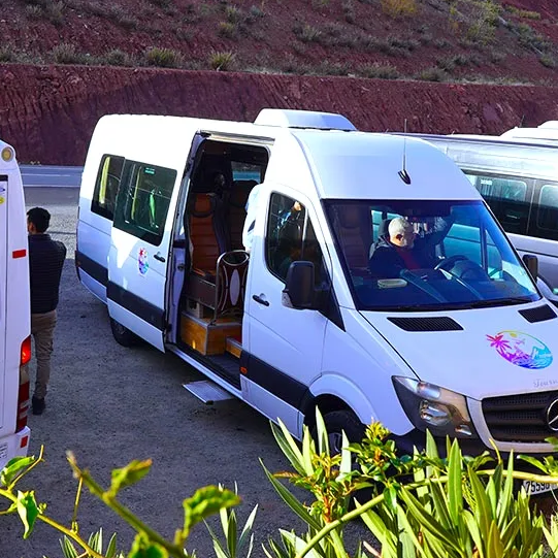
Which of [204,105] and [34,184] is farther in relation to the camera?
[204,105]

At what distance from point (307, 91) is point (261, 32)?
6867mm

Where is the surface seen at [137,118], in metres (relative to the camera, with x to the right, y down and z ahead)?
(-1.61, -1.83, 9.84)

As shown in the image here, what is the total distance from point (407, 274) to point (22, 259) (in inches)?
111

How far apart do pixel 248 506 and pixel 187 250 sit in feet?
9.78

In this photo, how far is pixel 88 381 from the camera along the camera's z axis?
8592 mm

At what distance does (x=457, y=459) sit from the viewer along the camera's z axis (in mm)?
2102

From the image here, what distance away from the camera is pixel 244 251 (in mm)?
8508

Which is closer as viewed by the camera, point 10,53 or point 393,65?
point 10,53

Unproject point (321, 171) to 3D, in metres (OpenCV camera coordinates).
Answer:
(0.33, -0.84, 6.77)

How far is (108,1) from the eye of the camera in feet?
134

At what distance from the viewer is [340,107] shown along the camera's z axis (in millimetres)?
39004

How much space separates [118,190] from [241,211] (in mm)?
1591

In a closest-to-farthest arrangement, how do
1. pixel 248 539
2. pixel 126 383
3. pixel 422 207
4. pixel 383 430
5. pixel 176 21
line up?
1. pixel 383 430
2. pixel 248 539
3. pixel 422 207
4. pixel 126 383
5. pixel 176 21

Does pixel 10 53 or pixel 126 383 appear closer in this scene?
pixel 126 383

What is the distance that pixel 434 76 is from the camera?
44.6 meters

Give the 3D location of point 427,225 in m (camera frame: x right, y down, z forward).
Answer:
(1.18, -0.43, 6.89)

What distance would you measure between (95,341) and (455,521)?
26.9 ft

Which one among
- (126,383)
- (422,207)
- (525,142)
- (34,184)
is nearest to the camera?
(422,207)

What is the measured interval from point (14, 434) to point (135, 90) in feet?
101

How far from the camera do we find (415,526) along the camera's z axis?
255cm

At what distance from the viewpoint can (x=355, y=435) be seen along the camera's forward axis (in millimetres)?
5912

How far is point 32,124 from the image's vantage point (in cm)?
3256
